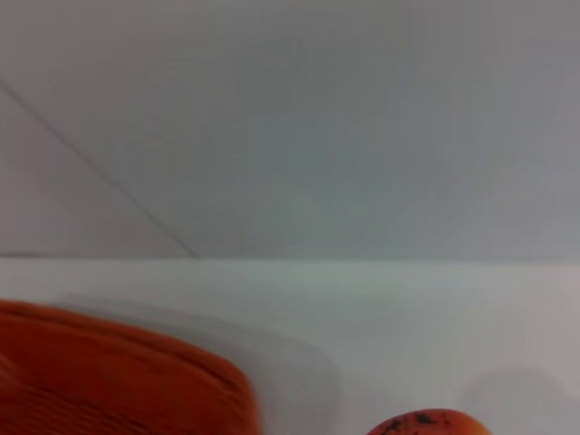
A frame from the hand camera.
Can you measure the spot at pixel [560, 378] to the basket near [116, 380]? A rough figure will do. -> The straight-line distance between the spot at pixel [560, 378] and the basket near [116, 380] is 265 mm.
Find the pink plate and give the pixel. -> There isn't a pink plate in this view.
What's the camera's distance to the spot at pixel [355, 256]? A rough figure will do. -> The range from the camera to the spot at pixel [355, 256] is 380 mm.
